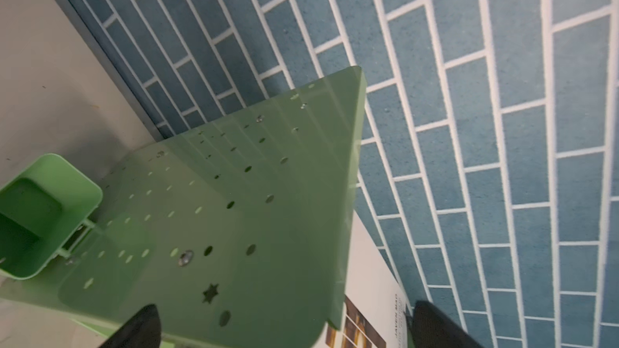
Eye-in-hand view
Question: How far must the arm move sideways so the gripper is aligned with the small green cup at pixel (23, 223)? [centimetres]
Answer: left by 27.4 centimetres

Question: how far ahead of the gripper tips is the small green cup at pixel (23, 223) along its axis
[centimetres]
Answer: 16.5 centimetres

